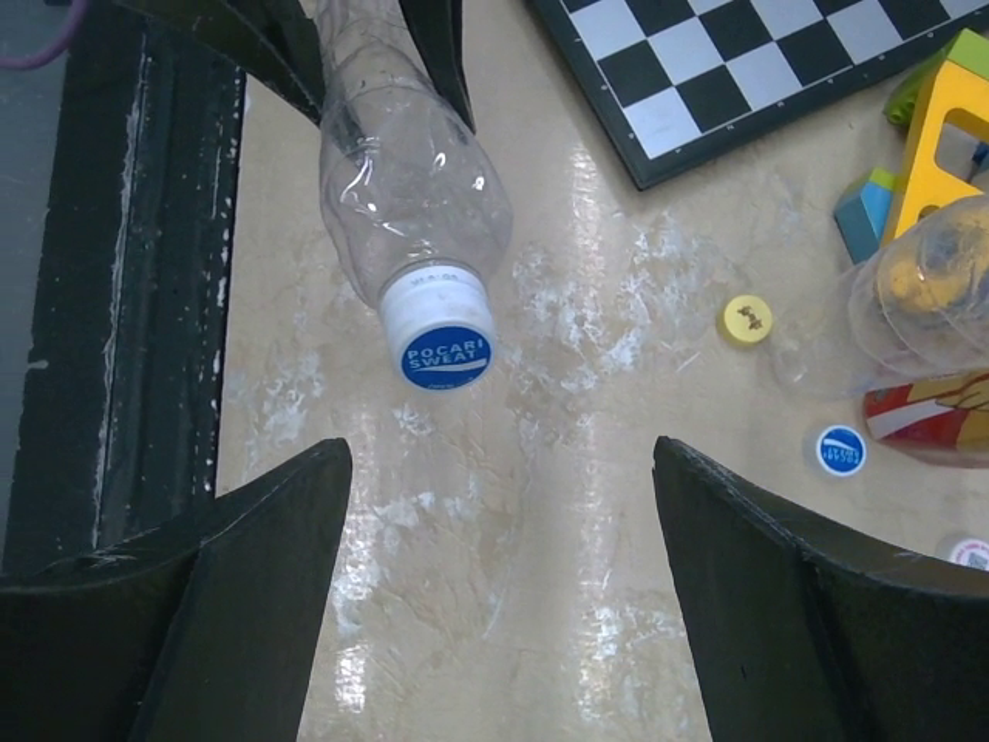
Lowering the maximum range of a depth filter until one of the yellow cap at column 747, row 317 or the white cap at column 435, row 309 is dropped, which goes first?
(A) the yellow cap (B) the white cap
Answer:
(A) the yellow cap
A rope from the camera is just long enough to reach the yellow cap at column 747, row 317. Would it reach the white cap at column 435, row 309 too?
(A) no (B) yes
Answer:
(B) yes
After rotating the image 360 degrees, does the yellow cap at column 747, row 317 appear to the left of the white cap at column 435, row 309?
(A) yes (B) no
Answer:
(B) no
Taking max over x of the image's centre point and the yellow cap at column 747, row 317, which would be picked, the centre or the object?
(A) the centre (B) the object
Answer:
(B) the object
